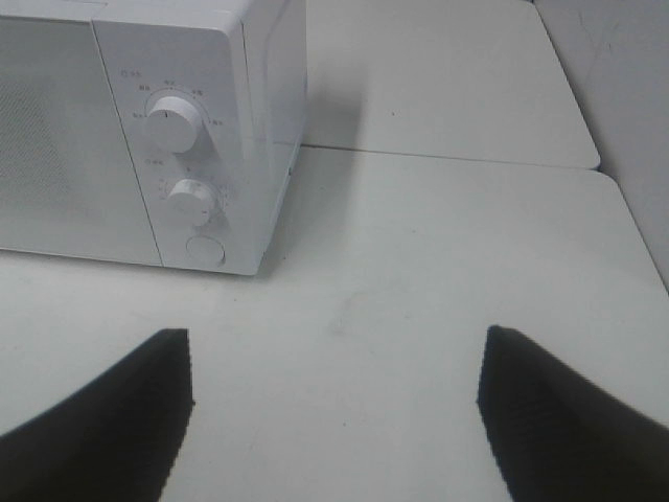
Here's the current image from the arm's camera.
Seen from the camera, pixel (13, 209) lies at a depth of 47.3 cm.
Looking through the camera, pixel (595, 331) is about 47.9 cm away.
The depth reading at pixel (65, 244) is 49.7 cm.
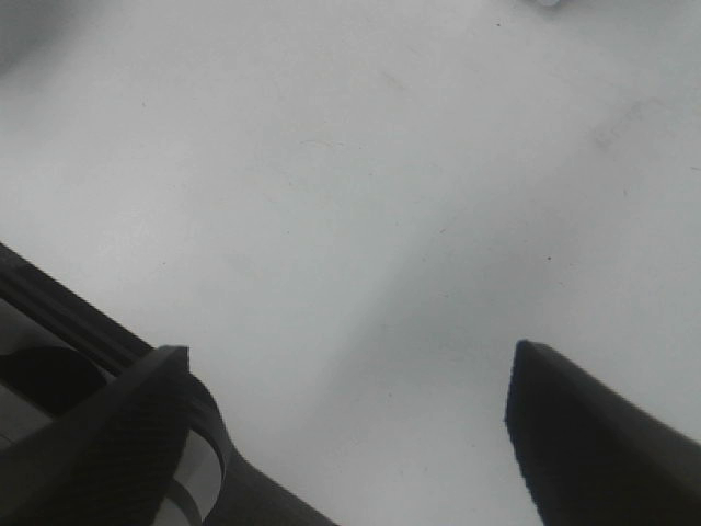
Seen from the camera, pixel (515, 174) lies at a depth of 35.6 cm.
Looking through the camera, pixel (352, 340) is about 34.5 cm away.
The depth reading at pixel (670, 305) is 36.4 cm.
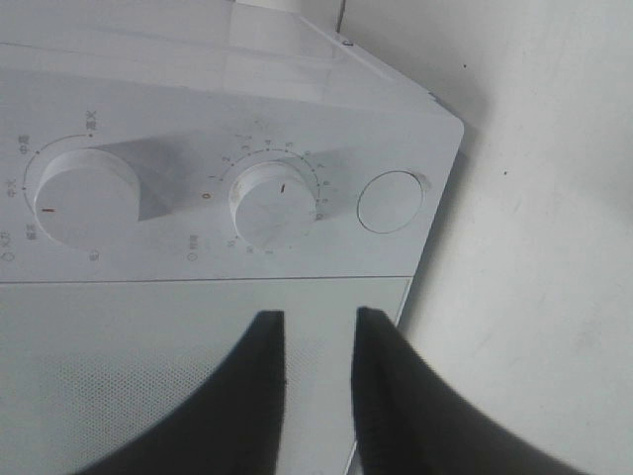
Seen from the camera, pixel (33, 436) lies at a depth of 25.6 cm.
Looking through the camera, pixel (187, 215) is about 21.9 cm away.
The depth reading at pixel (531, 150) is 22.0 cm.
